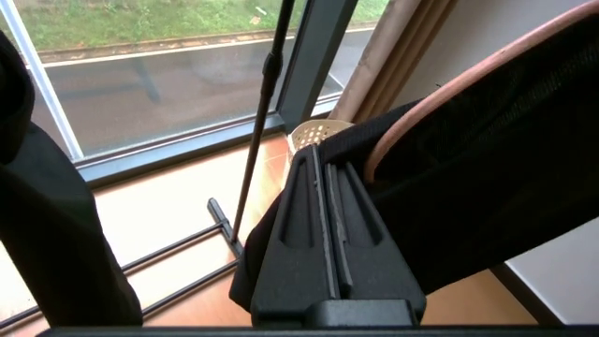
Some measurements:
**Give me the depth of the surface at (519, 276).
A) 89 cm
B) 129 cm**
B

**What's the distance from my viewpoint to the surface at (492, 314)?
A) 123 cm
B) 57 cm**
A

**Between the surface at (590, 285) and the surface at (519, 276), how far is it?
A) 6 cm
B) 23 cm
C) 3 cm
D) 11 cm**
B

